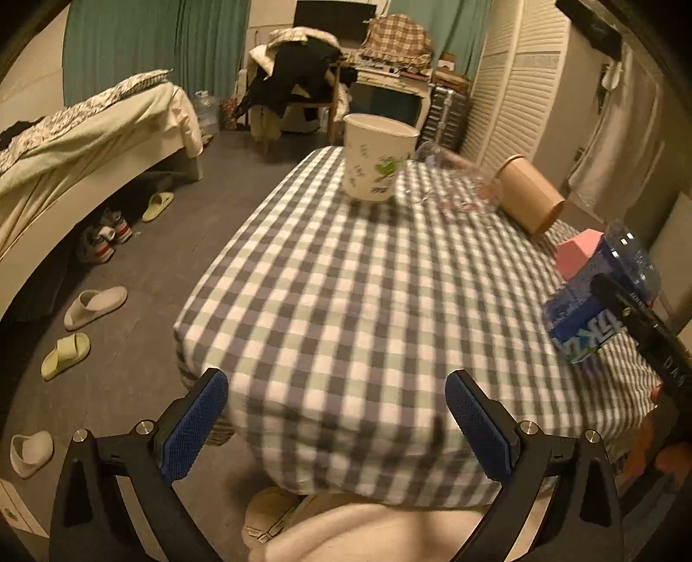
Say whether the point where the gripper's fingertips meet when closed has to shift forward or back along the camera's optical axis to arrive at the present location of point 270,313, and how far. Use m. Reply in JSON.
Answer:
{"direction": "forward", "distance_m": 0.019}

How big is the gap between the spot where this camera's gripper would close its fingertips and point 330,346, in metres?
0.013

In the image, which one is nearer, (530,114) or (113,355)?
(113,355)

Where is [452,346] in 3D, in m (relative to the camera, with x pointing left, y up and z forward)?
(-0.070, -0.030, 0.149)

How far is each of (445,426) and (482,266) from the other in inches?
5.90

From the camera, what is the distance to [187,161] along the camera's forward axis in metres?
1.177

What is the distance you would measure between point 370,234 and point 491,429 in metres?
0.173

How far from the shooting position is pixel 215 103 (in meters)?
1.782

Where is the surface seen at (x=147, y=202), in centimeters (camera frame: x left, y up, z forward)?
(100.1, 49.7, 109.1)

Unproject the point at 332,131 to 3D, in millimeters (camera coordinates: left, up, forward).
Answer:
(25, 1115, 1549)

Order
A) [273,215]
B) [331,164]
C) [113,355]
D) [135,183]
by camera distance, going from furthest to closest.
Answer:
[135,183] > [113,355] > [331,164] > [273,215]

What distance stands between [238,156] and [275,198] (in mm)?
1681

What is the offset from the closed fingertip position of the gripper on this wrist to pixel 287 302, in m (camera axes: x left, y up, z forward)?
(0.028, 0.031, 0.026)

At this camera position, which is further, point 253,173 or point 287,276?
point 253,173

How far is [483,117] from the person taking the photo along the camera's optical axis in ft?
4.585

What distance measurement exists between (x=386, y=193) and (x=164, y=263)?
892mm

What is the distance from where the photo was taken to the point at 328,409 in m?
0.119

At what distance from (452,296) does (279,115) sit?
1632 mm

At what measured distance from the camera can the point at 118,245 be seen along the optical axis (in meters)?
0.859

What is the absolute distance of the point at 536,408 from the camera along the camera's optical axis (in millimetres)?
122

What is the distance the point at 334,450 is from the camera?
0.118 m

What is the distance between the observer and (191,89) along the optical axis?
81.21 inches

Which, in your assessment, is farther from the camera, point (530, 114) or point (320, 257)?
point (530, 114)

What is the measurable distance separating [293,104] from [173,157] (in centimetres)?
79.0

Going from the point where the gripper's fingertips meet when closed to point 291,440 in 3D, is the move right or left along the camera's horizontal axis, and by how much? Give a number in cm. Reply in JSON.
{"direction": "left", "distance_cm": 2.2}

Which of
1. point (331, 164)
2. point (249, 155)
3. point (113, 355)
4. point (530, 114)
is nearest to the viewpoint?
point (331, 164)

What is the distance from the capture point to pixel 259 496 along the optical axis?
39.1cm
